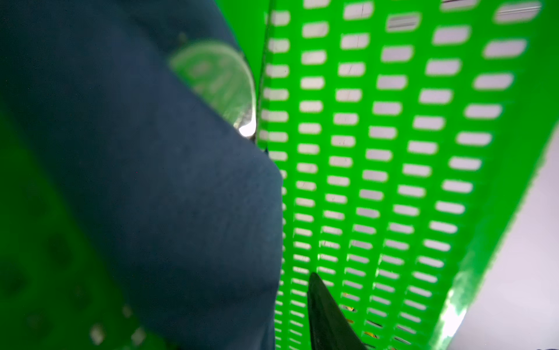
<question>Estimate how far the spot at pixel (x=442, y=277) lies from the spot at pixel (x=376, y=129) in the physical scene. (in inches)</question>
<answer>2.5</answer>
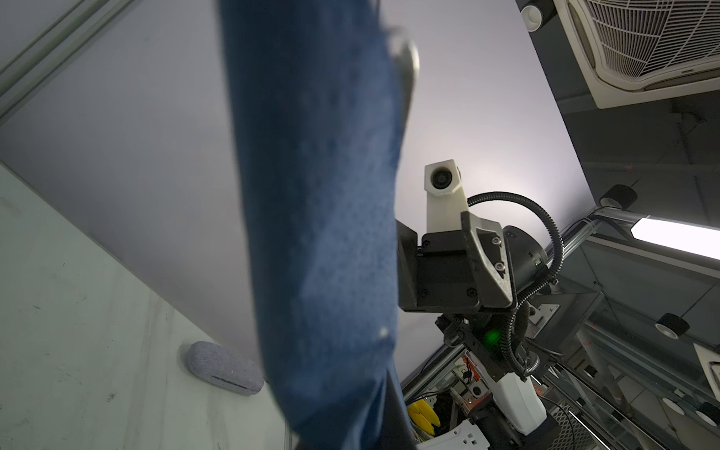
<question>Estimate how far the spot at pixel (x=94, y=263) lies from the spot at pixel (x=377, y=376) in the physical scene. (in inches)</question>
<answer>22.4</answer>
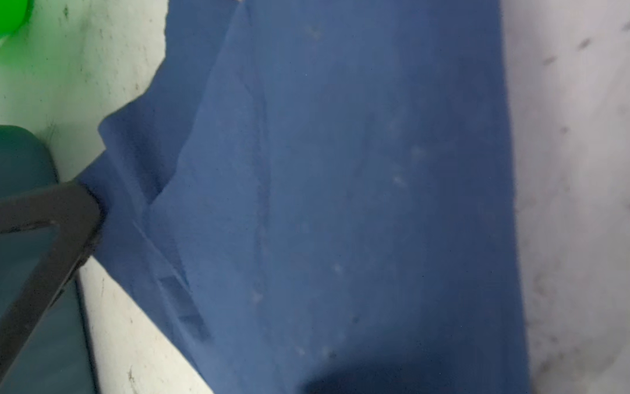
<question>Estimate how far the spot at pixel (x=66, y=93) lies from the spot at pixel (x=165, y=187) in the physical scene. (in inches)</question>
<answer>4.6</answer>
